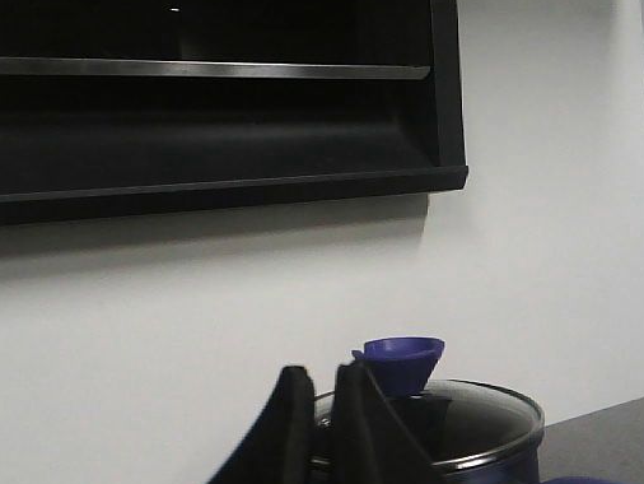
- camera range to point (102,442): 58 cm
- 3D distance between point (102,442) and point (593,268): 62 cm
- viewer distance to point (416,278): 72 cm
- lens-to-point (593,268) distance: 82 cm
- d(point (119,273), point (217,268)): 9 cm
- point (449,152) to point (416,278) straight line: 15 cm
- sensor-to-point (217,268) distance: 63 cm
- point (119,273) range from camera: 59 cm
